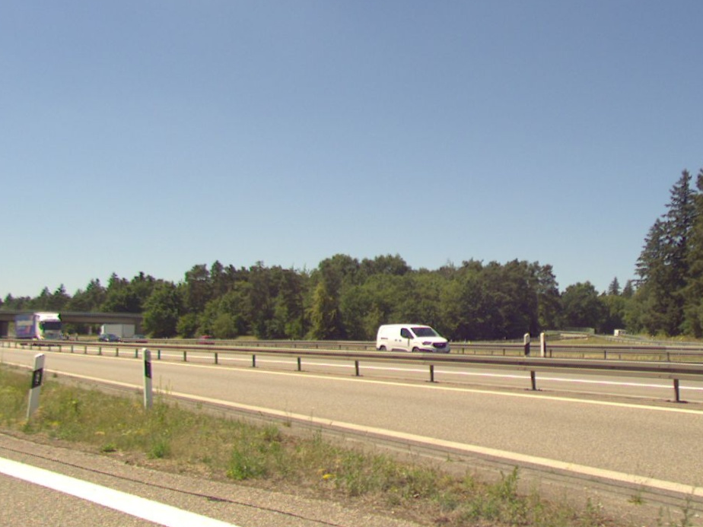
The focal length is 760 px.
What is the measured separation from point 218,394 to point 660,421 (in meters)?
10.5

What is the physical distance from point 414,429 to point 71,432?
4514 millimetres

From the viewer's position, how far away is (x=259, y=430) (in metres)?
10.3

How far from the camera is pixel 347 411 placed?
13317 millimetres

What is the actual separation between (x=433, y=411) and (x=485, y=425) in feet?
7.43

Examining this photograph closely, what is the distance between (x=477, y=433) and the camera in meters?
10.2

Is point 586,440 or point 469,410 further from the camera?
point 469,410

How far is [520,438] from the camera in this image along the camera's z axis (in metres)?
9.52

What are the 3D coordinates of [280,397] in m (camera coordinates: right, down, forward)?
(-1.54, 2.90, 17.04)

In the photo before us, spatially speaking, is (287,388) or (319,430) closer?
(319,430)

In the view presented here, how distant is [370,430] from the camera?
10704 mm

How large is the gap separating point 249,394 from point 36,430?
7577mm

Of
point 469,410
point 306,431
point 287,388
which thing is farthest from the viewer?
point 287,388

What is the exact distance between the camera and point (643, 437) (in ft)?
30.4

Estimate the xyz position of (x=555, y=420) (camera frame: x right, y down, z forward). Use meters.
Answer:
(3.19, 2.37, 11.41)

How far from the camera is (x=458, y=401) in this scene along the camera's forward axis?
1487 centimetres

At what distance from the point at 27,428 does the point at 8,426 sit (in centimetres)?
65

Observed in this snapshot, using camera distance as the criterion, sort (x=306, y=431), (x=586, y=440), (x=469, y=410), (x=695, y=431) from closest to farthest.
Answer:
(x=586, y=440), (x=695, y=431), (x=306, y=431), (x=469, y=410)

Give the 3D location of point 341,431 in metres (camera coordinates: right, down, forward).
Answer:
(-0.11, 2.33, 10.76)

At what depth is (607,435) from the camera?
31.5 ft

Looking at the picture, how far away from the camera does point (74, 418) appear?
10.9m

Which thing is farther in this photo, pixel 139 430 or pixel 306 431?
pixel 306 431

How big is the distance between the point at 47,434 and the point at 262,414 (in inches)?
147
